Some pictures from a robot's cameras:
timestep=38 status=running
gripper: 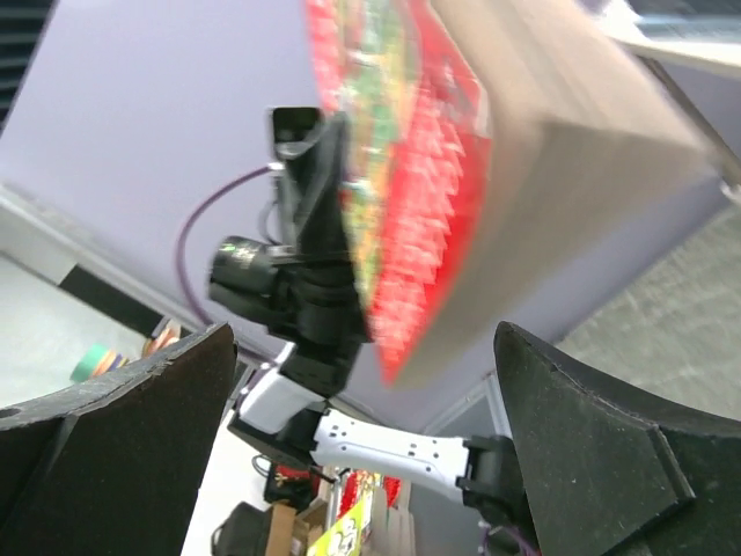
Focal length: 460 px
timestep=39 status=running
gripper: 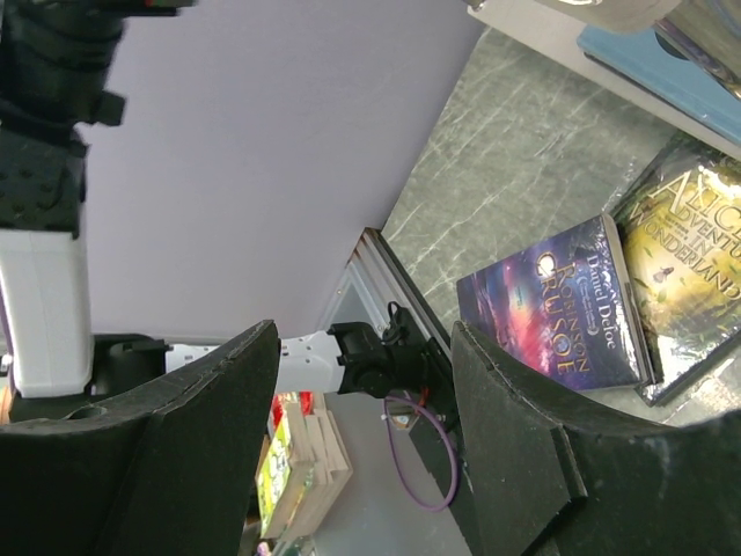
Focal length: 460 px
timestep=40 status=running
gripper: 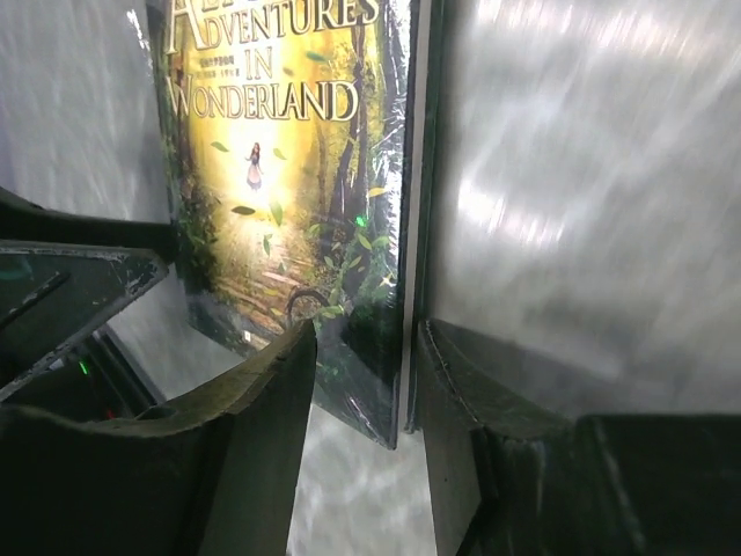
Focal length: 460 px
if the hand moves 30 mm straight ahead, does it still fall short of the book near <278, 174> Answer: Yes.
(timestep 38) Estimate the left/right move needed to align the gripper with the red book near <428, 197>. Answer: Right by 18 mm.
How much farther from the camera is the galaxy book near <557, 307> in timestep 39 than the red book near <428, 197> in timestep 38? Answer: 327 mm.
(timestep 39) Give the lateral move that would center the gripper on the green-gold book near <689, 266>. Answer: Right by 256 mm.
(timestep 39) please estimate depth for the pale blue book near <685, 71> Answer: 312 mm.
